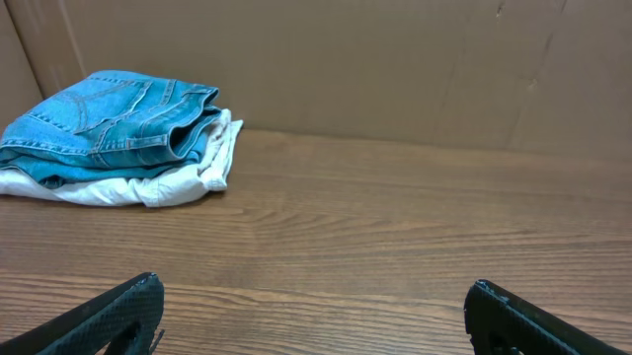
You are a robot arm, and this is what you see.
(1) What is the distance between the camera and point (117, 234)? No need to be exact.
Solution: 14 inches.
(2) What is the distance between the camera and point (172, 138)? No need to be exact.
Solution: 15 inches.
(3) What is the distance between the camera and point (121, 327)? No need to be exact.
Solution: 3 inches.
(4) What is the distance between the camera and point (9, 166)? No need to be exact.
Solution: 15 inches.
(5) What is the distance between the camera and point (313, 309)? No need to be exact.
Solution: 11 inches.
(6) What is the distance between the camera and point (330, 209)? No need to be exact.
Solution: 16 inches.
